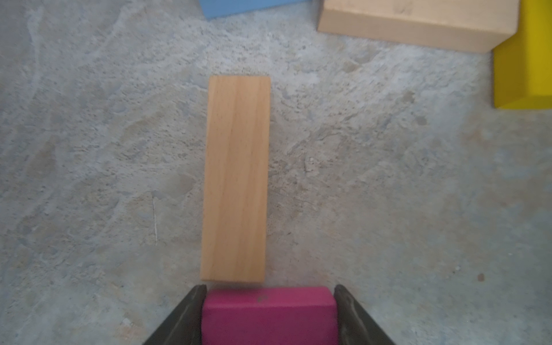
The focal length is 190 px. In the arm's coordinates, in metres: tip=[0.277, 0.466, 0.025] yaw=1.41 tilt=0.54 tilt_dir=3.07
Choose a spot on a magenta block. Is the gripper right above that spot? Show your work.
Magenta block: at (282, 315)
Spot straight below the gripper: (268, 293)
Offset right in the image ≈ 0.006 m
Offset up in the image ≈ -0.002 m
Image right, in the arm's axes = (cos(yaw), sin(yaw)) = (cos(1.41), sin(1.41)) = (0.160, 0.987)
Image up, in the arm's axes = (-sin(yaw), cos(yaw)) = (-0.987, 0.160)
Move = offset right × image right + offset up × image up = 0.006 × (0.160, 0.987) + (-0.002) × (-0.987, 0.160) = (0.003, 0.006) m
Target = tip + move = (0.277, 0.466) + (0.003, 0.006) = (0.280, 0.472) m
Length of the move = √(0.003² + 0.006²) = 0.007 m
Lined up (within 0.02 m)? 0.007 < 0.02, so yes
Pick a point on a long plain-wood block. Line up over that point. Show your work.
Long plain-wood block: at (238, 107)
Spot straight below the gripper: (268, 293)
Offset right in the image ≈ -0.013 m
Offset up in the image ≈ 0.083 m
Image right, in the arm's axes = (cos(yaw), sin(yaw)) = (cos(1.41), sin(1.41)) = (0.160, 0.987)
Image up, in the arm's axes = (-sin(yaw), cos(yaw)) = (-0.987, 0.160)
Move = offset right × image right + offset up × image up = -0.013 × (0.160, 0.987) + 0.083 × (-0.987, 0.160) = (-0.084, 0.000) m
Target = tip + move = (0.277, 0.466) + (-0.084, 0.000) = (0.193, 0.466) m
Length of the move = √((-0.084)² + 0.000²) = 0.084 m
Lined up to begin with (within 0.02 m)? 0.084 ≥ 0.02, so no
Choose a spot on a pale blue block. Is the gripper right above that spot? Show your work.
Pale blue block: at (211, 12)
Spot straight below the gripper: (268, 293)
Offset right in the image ≈ -0.031 m
Offset up in the image ≈ 0.137 m
Image right, in the arm's axes = (cos(yaw), sin(yaw)) = (cos(1.41), sin(1.41)) = (0.160, 0.987)
Image up, in the arm's axes = (-sin(yaw), cos(yaw)) = (-0.987, 0.160)
Move = offset right × image right + offset up × image up = -0.031 × (0.160, 0.987) + 0.137 × (-0.987, 0.160) = (-0.140, -0.009) m
Target = tip + move = (0.277, 0.466) + (-0.140, -0.009) = (0.137, 0.457) m
Length of the move = √((-0.140)² + (-0.009)²) = 0.140 m
Lined up (within 0.02 m)? 0.140 ≥ 0.02, so no
